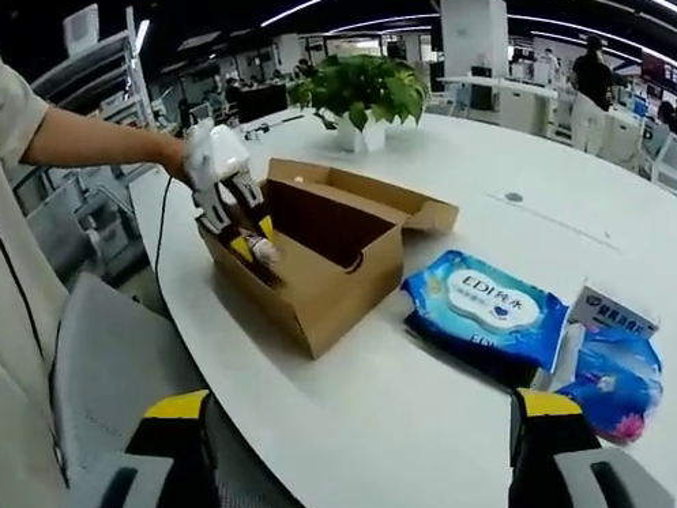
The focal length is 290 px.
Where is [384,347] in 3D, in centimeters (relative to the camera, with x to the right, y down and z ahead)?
(4.9, 10.2, 29.6)

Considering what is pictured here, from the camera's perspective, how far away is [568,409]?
0.211 feet

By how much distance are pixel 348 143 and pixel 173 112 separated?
607.4 centimetres

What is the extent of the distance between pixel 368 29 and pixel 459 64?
2.237 m

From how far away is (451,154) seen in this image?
0.696 meters

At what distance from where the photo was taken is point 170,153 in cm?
31.7

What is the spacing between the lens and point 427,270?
309 millimetres

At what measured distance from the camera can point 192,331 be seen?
0.359 meters

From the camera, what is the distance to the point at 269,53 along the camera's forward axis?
522.8cm

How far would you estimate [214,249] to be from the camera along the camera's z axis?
40.5 cm

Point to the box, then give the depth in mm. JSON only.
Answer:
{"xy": [322, 255], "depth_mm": 438}

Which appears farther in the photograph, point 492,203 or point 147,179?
point 147,179

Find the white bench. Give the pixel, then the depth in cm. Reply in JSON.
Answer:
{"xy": [470, 399], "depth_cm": 22.8}

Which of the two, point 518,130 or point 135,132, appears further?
point 518,130

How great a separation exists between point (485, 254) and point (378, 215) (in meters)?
0.180

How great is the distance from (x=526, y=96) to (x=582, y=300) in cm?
301.9

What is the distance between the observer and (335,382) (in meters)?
0.273

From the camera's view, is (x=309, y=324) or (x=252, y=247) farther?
(x=252, y=247)

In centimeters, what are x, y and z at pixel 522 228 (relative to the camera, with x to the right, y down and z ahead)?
(30.9, -4.8, 41.3)
